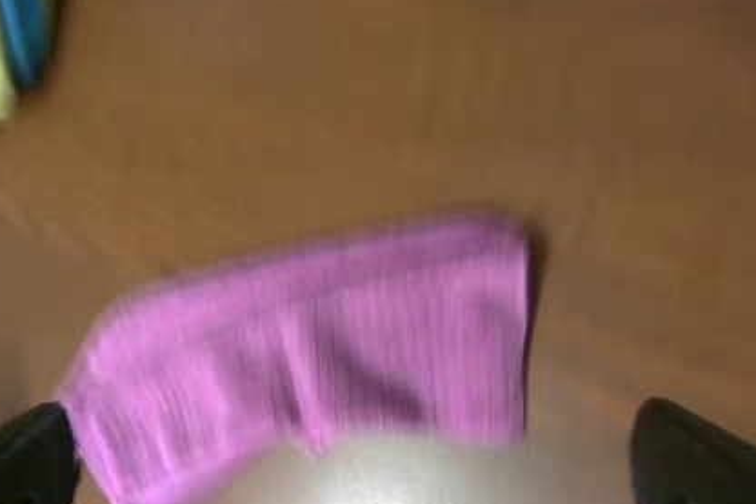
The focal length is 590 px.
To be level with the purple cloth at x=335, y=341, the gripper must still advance 7.8 inches.
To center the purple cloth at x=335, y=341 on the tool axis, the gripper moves 0.2 inches to the left and 4.7 inches down.
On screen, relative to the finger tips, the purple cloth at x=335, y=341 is higher.
